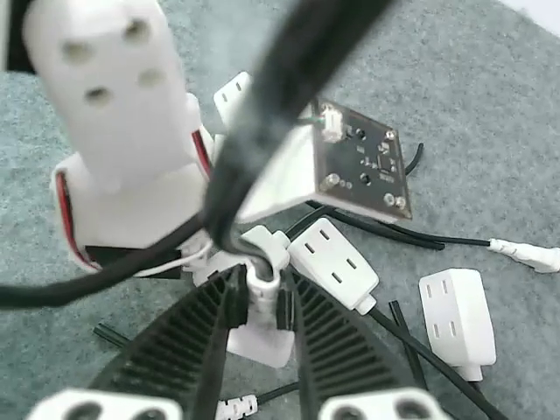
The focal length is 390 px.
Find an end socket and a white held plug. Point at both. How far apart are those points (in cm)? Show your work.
End socket: at (452, 320), depth ≈ 21.0 cm
White held plug: at (262, 293), depth ≈ 12.2 cm
Offset in the image plane ≈ 10.1 cm
Depth offset = 21.0 - 12.2 = 8.8 cm
Distance = √(offset in the image plane² + depth offset²) = √(10.1² + 8.8²) = 13.4 cm
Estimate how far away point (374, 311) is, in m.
0.225
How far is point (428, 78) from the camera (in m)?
0.312
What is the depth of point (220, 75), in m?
0.289
